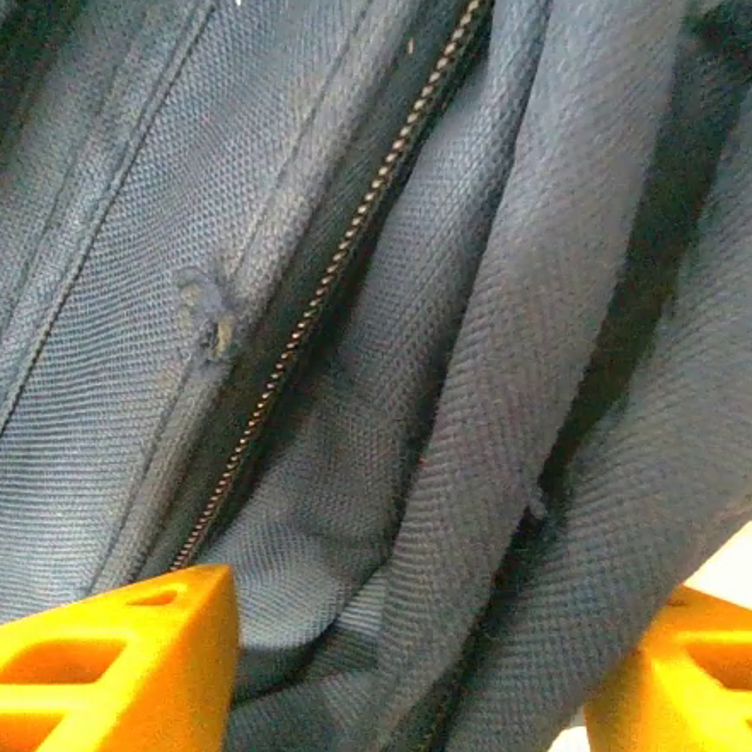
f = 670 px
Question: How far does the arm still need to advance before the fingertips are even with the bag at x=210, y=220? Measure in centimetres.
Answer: Approximately 0.6cm.

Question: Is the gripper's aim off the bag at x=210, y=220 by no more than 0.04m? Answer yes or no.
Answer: No.

